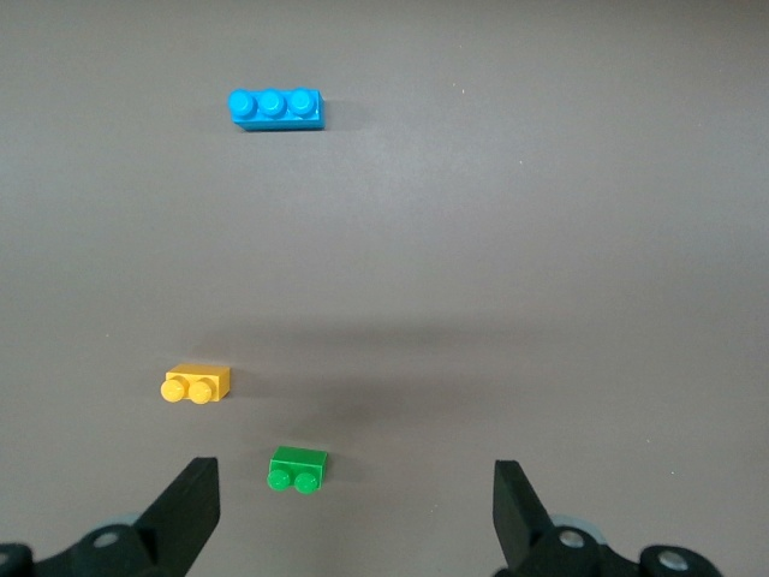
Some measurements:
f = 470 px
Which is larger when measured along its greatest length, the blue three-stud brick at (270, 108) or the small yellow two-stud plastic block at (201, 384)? the blue three-stud brick
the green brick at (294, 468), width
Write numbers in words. six centimetres
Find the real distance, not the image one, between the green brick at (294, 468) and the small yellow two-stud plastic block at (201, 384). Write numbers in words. fifteen centimetres
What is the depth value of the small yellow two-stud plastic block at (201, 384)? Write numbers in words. fifty-three centimetres
